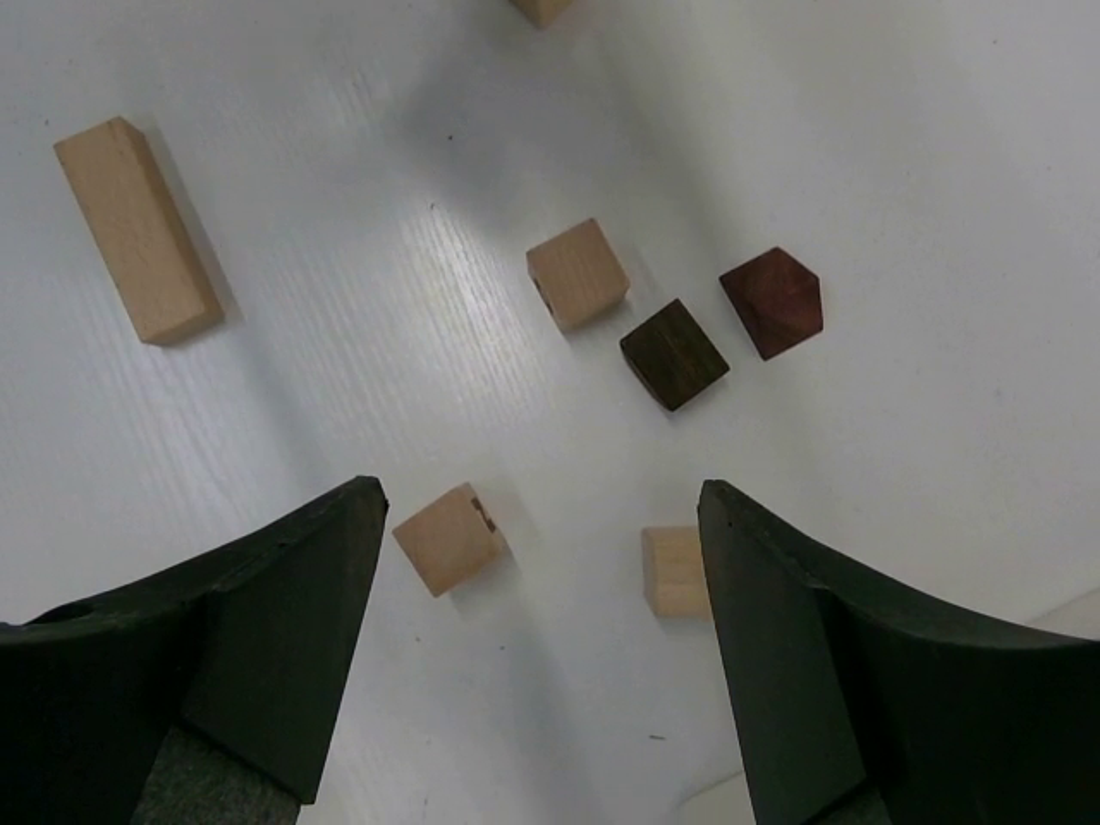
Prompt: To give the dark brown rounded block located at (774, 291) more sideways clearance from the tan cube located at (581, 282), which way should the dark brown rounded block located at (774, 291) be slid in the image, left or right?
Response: right

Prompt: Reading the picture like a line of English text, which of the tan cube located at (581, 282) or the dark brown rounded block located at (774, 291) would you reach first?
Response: the tan cube

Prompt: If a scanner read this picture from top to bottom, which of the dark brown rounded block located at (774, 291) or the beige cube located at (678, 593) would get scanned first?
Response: the dark brown rounded block

